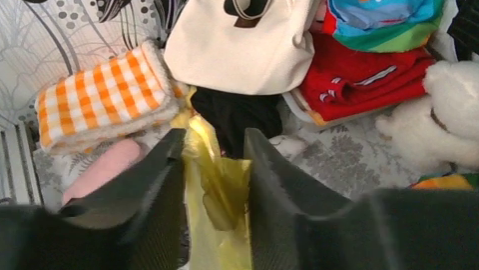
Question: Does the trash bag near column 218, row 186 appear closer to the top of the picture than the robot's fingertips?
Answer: no

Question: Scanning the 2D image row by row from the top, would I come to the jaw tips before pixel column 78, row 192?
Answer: yes

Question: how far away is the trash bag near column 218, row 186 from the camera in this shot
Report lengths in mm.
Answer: 127 millimetres

